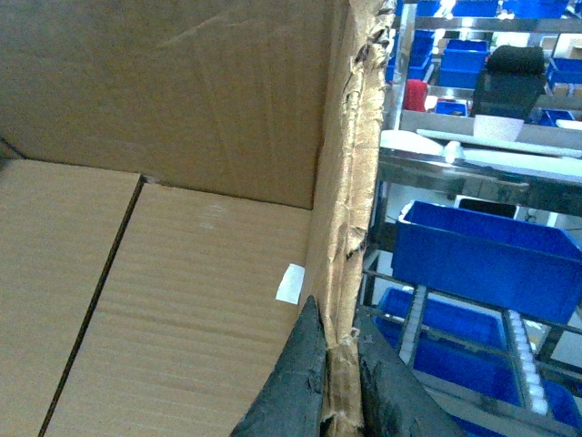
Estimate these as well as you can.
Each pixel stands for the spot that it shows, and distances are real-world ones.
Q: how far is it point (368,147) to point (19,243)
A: 30.9 centimetres
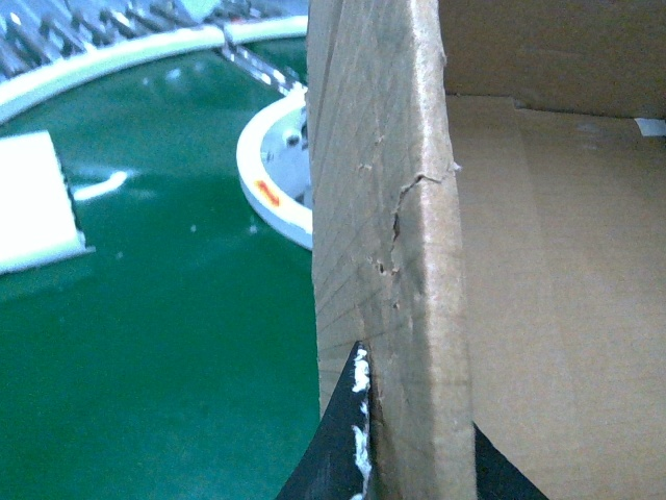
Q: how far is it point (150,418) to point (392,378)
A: 42.9 centimetres
